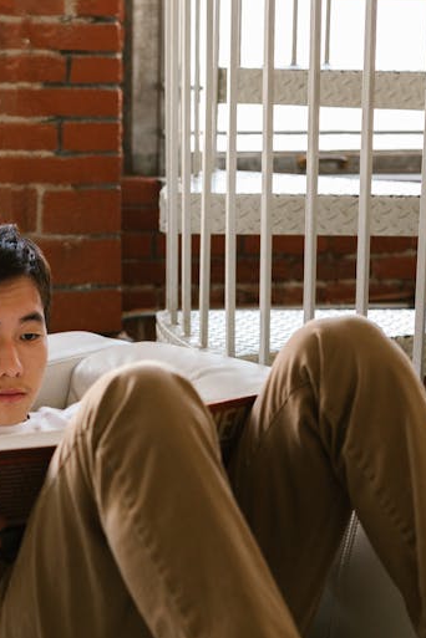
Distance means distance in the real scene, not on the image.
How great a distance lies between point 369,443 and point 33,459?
344mm

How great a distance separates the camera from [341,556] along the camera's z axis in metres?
1.58

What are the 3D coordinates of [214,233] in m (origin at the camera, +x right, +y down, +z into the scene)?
(0.00, -0.19, 2.86)

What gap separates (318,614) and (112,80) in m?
1.65

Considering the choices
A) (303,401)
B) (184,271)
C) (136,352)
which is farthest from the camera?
(184,271)

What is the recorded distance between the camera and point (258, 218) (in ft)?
8.34

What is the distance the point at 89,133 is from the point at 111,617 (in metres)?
1.87

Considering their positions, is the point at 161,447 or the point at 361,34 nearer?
the point at 161,447

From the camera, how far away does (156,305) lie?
337 cm

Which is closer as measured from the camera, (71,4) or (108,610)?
(108,610)

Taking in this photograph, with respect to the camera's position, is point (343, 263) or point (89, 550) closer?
point (89, 550)

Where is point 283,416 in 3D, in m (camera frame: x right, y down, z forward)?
(0.08, 0.11, 1.35)

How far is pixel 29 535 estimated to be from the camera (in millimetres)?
1242

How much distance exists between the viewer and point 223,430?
1381 millimetres

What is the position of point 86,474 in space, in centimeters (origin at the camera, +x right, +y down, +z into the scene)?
(-12, 15, 118)

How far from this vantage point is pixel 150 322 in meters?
3.38

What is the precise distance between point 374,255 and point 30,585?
2414mm

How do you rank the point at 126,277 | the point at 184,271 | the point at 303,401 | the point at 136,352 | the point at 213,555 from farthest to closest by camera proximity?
the point at 126,277 > the point at 184,271 > the point at 136,352 > the point at 303,401 > the point at 213,555

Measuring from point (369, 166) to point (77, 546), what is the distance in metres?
1.08

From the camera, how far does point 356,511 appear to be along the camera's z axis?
1289mm

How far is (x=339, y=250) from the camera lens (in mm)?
3476

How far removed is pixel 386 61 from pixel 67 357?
1.93 metres

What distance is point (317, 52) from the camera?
2121 millimetres
